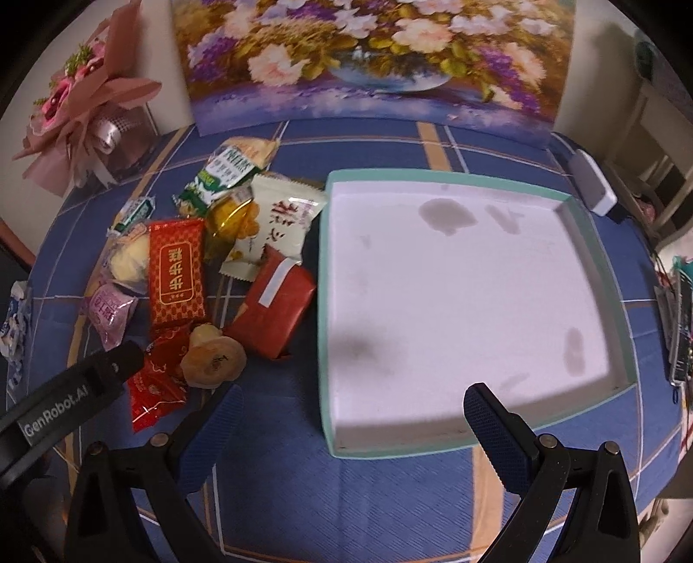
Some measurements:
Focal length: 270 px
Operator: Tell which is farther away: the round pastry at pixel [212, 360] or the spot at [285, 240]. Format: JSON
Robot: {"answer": "spot at [285, 240]"}
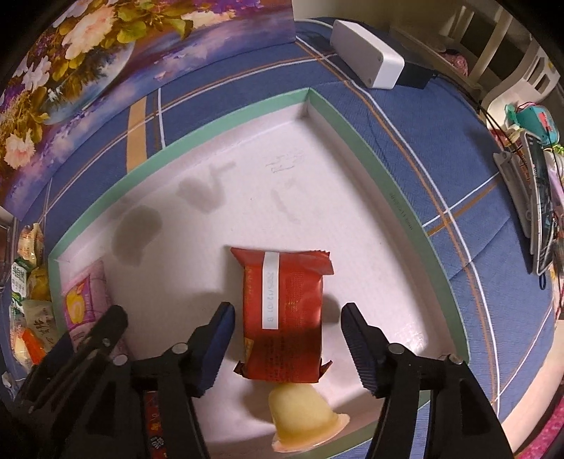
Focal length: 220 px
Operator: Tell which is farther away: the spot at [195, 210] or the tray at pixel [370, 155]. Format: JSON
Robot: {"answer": "spot at [195, 210]"}
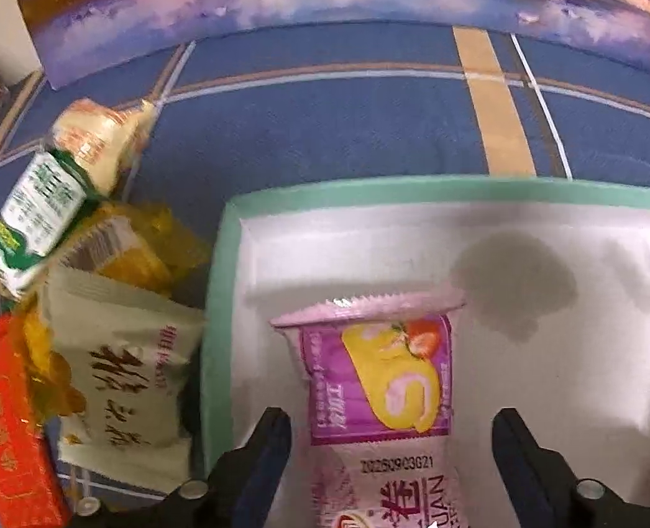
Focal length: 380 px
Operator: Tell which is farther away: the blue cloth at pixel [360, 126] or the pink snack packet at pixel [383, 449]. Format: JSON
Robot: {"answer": "blue cloth"}
